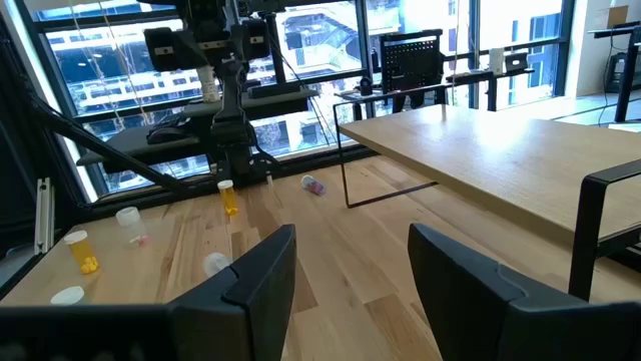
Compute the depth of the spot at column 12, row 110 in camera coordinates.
Approximately 0.58 m

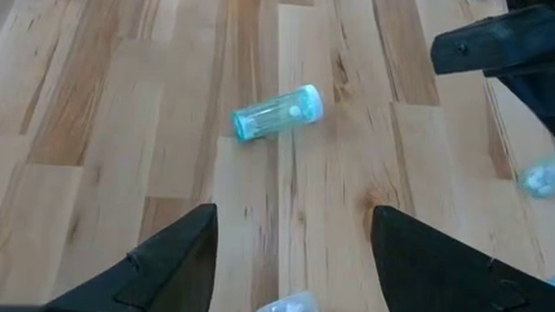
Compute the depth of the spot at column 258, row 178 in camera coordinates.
Approximately 0.29 m

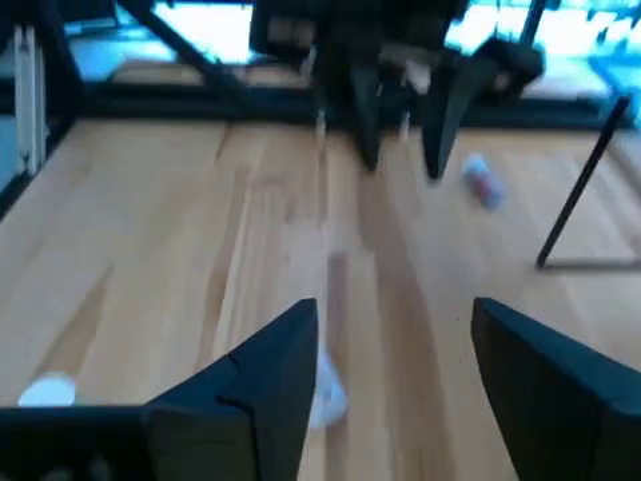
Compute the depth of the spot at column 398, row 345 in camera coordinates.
Approximately 0.34 m

